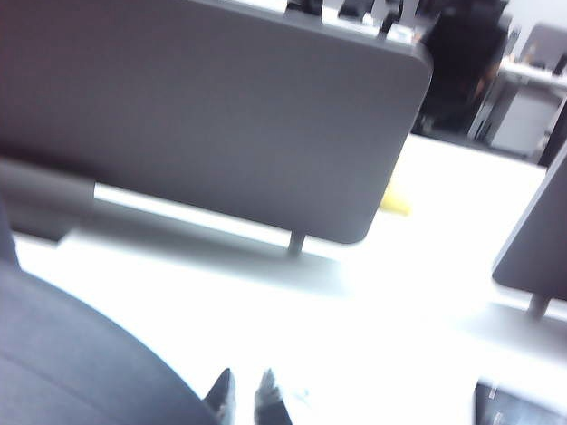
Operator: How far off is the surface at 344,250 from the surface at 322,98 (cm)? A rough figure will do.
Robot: Approx. 27 cm.
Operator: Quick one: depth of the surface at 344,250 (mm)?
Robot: Approx. 691 mm.
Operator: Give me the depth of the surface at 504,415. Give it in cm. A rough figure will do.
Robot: Approx. 44 cm.
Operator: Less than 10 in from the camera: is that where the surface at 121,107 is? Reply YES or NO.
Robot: NO.
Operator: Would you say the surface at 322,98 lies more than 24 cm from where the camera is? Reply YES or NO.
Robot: YES.
